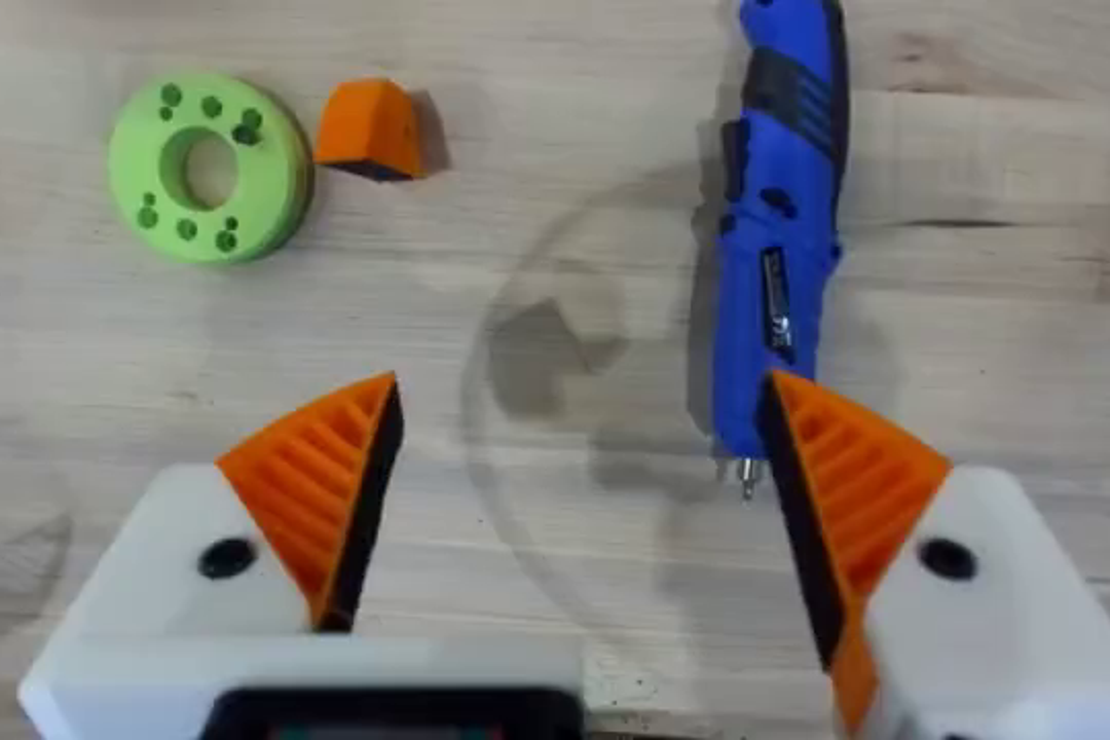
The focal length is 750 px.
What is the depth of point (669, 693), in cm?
39.7
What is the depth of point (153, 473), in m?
0.392
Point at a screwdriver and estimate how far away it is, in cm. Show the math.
Location: (778, 216)
Edge pixels: (718, 240), (839, 247)
Size in the image = sqrt((839 - 718)**2 + (247 - 240)**2) = 121 px
True size ~ 5.2 cm
Depth = focal length * true size / size in the image = 750 * 5.2 / 121 = 32.2 cm
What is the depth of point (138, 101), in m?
0.344
